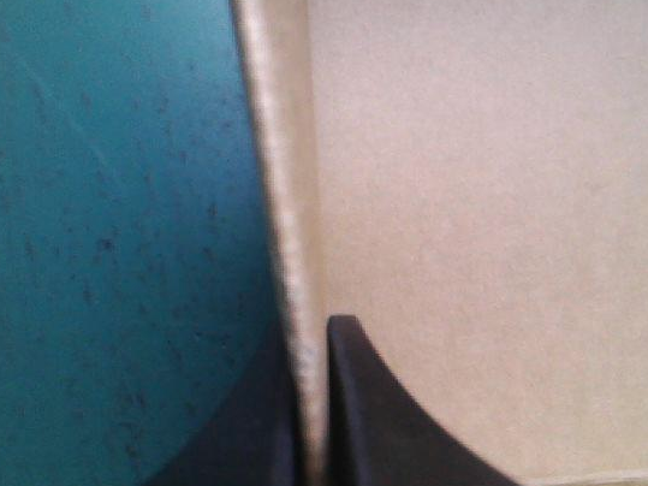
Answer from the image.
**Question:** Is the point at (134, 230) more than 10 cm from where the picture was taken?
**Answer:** yep

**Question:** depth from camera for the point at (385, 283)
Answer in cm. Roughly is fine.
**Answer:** 22 cm

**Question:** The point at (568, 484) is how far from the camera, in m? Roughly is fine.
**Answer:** 0.23 m

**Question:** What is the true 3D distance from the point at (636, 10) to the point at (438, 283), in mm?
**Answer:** 115 mm

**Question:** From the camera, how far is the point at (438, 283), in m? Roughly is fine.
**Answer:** 0.22 m

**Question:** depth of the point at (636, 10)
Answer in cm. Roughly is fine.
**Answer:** 20 cm

